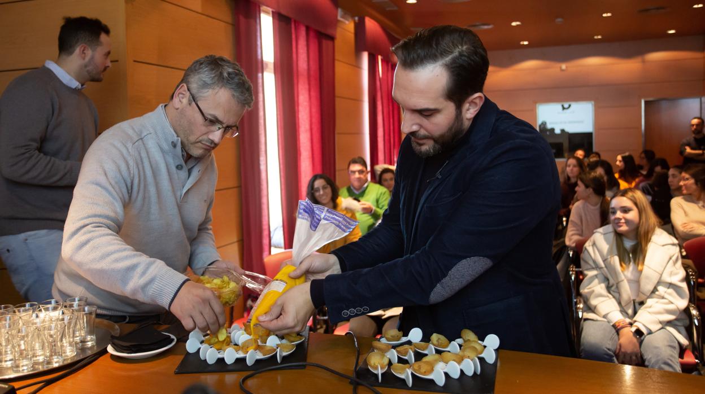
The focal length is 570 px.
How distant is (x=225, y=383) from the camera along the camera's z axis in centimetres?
123

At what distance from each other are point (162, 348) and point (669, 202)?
5.90m

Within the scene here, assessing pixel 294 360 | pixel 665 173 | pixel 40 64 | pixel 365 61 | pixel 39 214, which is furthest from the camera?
pixel 365 61

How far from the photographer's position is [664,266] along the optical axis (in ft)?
10.1

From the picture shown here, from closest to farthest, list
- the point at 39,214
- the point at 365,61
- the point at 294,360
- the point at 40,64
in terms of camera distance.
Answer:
the point at 294,360, the point at 39,214, the point at 40,64, the point at 365,61

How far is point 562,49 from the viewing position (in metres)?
12.3

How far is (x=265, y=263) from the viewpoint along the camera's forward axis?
3.43 m

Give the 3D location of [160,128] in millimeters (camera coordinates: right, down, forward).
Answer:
(-597, -212, 1780)

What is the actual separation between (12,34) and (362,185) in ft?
11.3

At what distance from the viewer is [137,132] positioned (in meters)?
1.75

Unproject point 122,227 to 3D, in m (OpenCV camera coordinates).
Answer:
(-0.68, 0.09, 1.69)

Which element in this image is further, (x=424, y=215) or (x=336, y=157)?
(x=336, y=157)

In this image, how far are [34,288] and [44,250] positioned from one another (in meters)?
0.18

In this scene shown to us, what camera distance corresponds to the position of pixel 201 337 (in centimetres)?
144

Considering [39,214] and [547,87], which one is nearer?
[39,214]

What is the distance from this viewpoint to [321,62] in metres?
5.95

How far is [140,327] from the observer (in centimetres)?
155

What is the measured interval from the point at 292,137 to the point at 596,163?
12.7 feet

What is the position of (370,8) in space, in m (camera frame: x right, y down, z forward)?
(0.24, -2.50, 7.55)

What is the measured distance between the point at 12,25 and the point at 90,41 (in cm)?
91

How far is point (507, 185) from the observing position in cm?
142

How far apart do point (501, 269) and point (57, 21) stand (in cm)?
288

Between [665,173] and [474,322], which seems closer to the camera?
[474,322]
